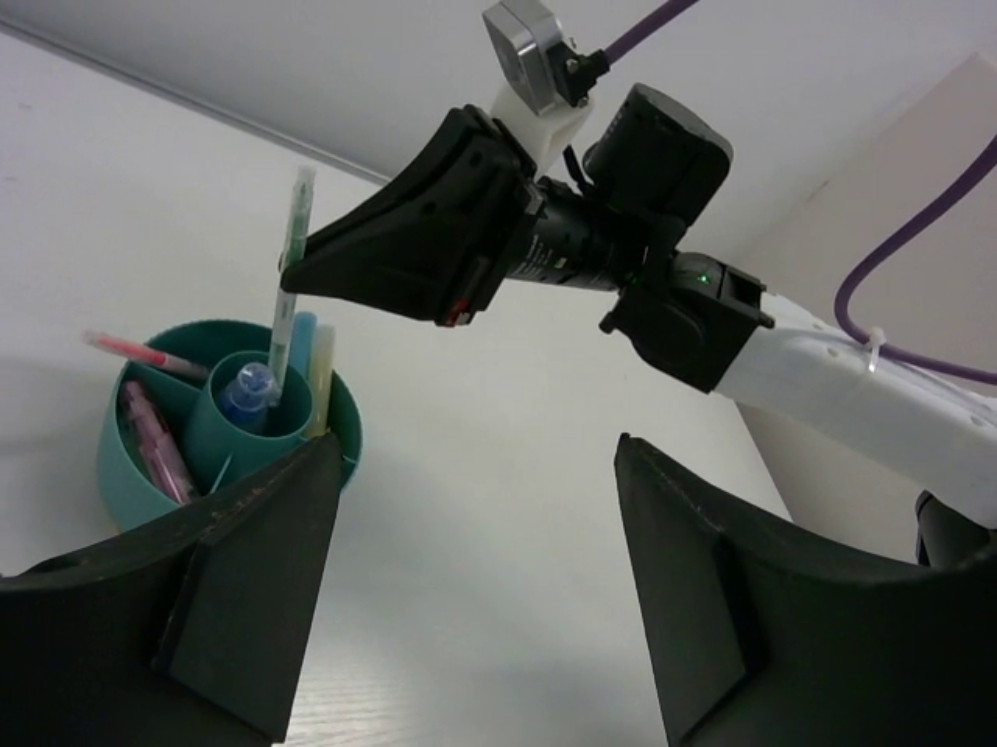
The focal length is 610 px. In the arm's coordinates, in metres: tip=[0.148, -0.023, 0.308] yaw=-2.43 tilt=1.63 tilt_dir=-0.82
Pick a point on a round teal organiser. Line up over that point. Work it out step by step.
Round teal organiser: pixel (223, 452)
Spot straight below the gripper: (166, 735)
Error right in the picture: about -0.034 m, after correcting for the viewing angle (in raw pixels, the point is right of the landing spot)
Error up in the picture: about 0.120 m
Picture right, in the arm's axes = (cos(yaw), sin(yaw)) = (cos(-2.43), sin(-2.43)) = (-0.757, -0.653)
Picture up, in the arm's axes = (-sin(yaw), cos(yaw)) = (0.653, -0.757)
Move = error right * picture right + error up * picture up = -0.034 * (-0.757, -0.653) + 0.120 * (0.653, -0.757) = (0.104, -0.069) m
Goal = tip + move = (0.148, -0.023) + (0.104, -0.069) = (0.252, -0.092) m
Length of the move = sqrt(0.104^2 + (-0.069)^2) = 0.125 m
Lined up before the move (within 0.02 m)? 0.125 >= 0.02, so no
